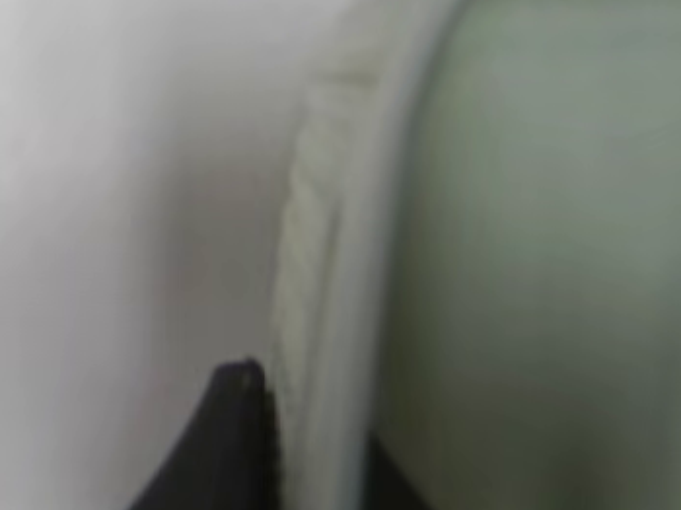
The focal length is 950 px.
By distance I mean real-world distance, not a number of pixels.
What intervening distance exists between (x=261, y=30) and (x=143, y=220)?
0.046 metres

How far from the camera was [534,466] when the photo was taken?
0.195 metres

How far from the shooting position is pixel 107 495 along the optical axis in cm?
20.4

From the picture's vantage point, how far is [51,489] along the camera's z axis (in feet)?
0.661

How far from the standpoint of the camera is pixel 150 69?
0.188 metres

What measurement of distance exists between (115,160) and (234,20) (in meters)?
0.037

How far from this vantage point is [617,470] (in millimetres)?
198

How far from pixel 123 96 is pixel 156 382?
0.060 m

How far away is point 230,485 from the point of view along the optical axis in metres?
0.090

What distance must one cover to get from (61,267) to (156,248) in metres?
0.020

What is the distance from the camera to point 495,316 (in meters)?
0.188

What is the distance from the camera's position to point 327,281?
188 millimetres

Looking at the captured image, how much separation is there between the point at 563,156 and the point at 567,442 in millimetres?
57

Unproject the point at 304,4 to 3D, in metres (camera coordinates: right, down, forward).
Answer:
(-0.007, -0.051, 0.190)

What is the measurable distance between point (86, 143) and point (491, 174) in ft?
0.263

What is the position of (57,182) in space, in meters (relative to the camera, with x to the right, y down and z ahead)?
(-0.057, -0.015, 0.190)

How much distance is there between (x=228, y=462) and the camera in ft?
0.306

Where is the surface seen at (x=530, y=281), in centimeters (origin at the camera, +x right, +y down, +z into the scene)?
(3.6, 0.5, 18.7)
